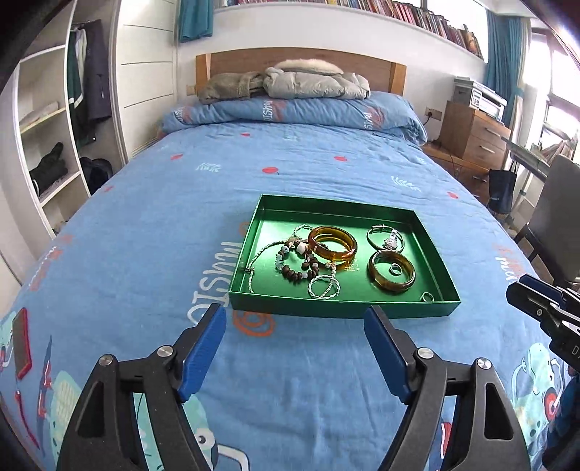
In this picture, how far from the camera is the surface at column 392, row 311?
24.4 centimeters
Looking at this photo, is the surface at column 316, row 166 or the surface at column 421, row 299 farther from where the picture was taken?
The surface at column 316, row 166
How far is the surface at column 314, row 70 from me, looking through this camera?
99.1 centimeters
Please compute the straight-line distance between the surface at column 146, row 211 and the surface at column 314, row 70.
119.3 centimeters
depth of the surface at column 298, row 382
19.9 centimeters
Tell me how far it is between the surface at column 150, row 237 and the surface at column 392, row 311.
41.0 centimeters
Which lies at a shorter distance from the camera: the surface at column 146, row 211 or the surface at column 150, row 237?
The surface at column 150, row 237
